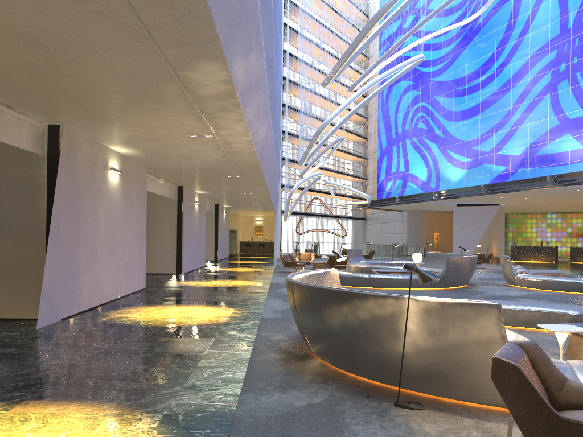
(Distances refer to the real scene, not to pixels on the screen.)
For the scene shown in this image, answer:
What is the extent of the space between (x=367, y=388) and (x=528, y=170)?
27.1m

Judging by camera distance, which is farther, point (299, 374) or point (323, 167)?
point (323, 167)

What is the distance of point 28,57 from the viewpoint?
553 centimetres

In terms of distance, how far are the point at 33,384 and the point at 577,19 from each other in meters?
29.4

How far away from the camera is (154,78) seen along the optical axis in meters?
6.23

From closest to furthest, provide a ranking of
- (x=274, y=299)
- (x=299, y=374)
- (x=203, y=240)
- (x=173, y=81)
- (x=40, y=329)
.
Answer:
(x=299, y=374) → (x=173, y=81) → (x=40, y=329) → (x=274, y=299) → (x=203, y=240)

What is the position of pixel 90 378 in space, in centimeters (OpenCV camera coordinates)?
(-212, 151, 534)

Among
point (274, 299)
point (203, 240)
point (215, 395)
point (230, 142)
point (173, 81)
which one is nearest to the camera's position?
point (215, 395)

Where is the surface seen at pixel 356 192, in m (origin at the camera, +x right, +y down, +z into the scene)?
(5.44, -3.68, 42.50)

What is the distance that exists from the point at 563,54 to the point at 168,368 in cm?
2797

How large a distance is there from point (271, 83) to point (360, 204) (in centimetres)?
3010

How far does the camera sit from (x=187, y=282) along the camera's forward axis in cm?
1629

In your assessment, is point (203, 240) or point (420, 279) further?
point (203, 240)

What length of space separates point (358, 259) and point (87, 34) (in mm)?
19421

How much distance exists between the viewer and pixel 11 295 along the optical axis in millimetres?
8851

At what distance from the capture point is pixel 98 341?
7.19 metres

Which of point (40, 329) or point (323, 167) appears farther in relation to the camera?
point (323, 167)

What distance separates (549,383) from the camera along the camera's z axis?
365cm

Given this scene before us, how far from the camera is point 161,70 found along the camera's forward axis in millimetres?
5921

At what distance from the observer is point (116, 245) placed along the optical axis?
38.5 ft

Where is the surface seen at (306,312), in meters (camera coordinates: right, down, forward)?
(0.17, 0.87, 5.76)

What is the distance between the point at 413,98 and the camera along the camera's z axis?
40056mm

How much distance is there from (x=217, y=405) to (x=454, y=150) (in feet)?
110
